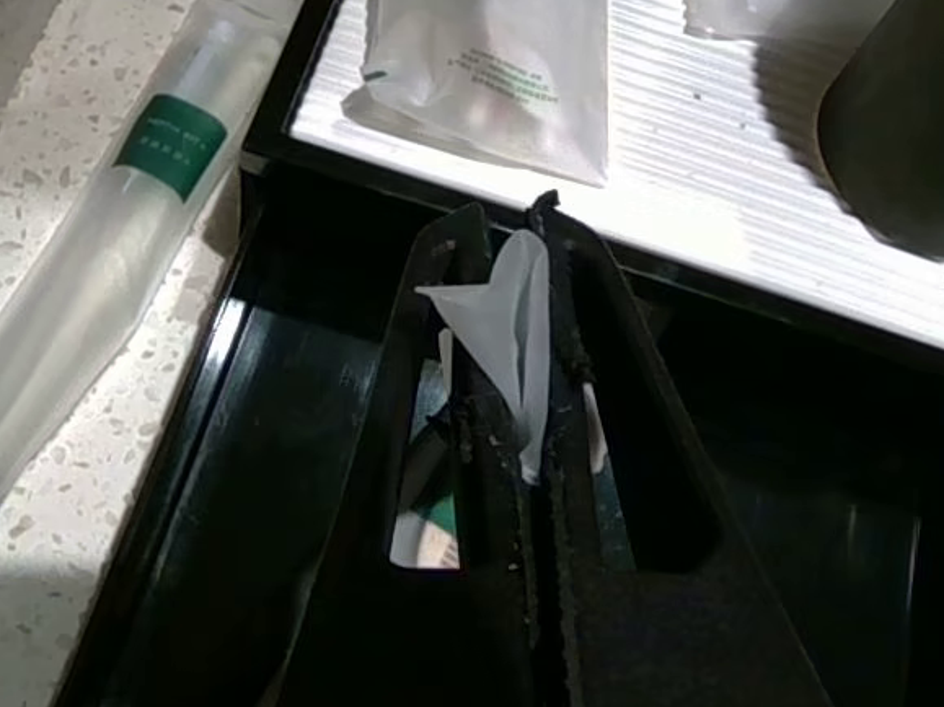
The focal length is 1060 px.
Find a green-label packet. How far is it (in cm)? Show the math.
Position in the image: (66, 323)
Edge pixels: (20, 282), (121, 347)
Size in pixels = sqrt((121 - 20)^2 + (347 - 282)^2) = 120 px
True size: about 3.2 cm
Depth = focal length * true size / size in pixels = 1060 * 3.2 / 120 = 28.3 cm
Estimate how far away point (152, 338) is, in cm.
29.5
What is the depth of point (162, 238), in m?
0.29
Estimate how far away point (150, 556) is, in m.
0.26
